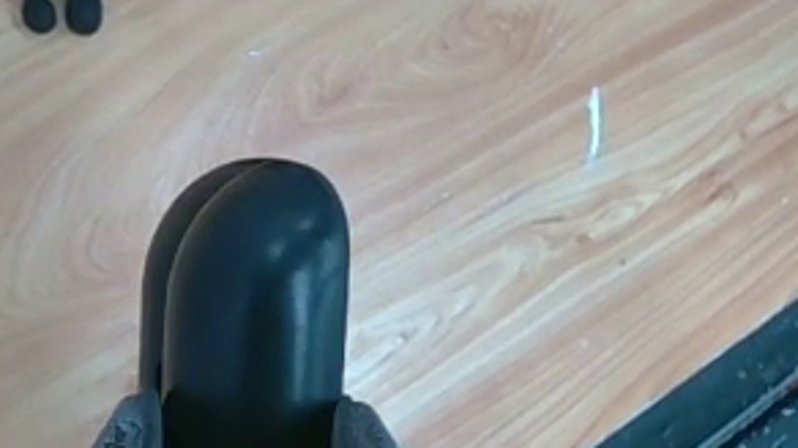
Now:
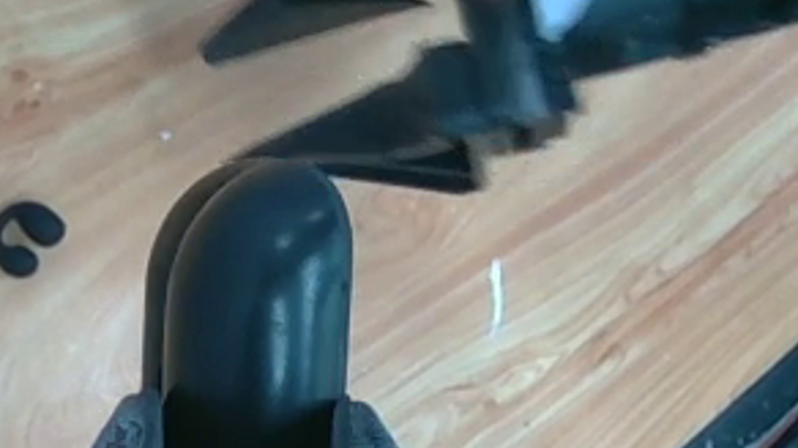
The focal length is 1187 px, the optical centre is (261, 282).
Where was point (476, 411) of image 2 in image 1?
[568, 245]
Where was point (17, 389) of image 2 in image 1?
[79, 197]
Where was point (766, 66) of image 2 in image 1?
out of view
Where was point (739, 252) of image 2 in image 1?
out of view
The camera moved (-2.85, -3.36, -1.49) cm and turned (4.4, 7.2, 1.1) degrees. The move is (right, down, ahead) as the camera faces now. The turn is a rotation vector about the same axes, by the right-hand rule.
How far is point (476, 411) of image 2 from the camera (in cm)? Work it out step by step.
Same point in image 1: (568, 245)
Lens distortion: small
With the camera's turn undone = (568, 245) rotated by (-4.4, -7.2, -1.1) degrees = (413, 332)
Parallax in y = 332 - 411 = -79 px
Pixels from centre = 332 - 282 = 50 px
Depth = (focal length * move down - pixels from centre * move ahead) / parallax = (1187 * (-3.36) - 50 * (-1.49)) / (-79) = (-3988.32 - (-74.5)) / (-79) = -3913.82 / (-79) = 49.5 cm
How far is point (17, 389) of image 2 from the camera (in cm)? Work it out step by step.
Same point in image 1: (79, 197)
Lens distortion: small
With the camera's turn undone = (79, 197) rotated by (-4.4, -7.2, -1.1) degrees = (-78, 292)
Parallax in y = 292 - 389 = -97 px
Pixels from centre = 292 - 282 = 10 px
Depth = (focal length * move down - pixels from centre * move ahead) / parallax = (1187 * (-3.36) - 10 * (-1.49)) / (-97) = (-3988.32 - (-14.9)) / (-97) = -3973.42 / (-97) = 41.0 cm
